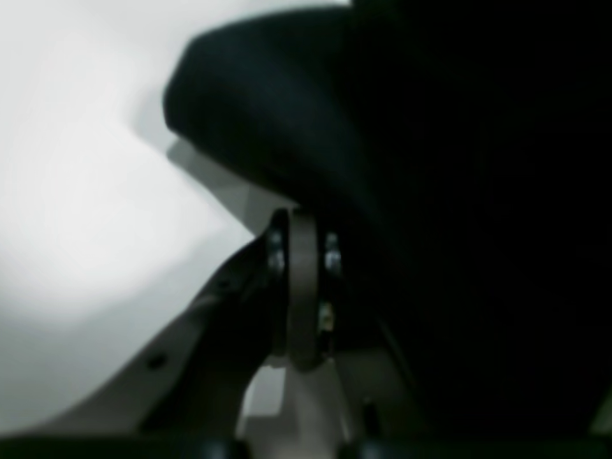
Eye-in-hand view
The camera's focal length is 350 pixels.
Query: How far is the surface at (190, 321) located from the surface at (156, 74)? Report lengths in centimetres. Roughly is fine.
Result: Approximately 9 centimetres.
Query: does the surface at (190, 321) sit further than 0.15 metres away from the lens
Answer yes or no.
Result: No.
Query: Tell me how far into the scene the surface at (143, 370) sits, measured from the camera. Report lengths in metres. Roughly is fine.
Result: Approximately 0.06 metres.
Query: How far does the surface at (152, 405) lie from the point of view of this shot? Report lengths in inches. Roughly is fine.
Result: Approximately 2 inches.
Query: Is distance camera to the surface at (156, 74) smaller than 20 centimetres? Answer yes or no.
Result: Yes.
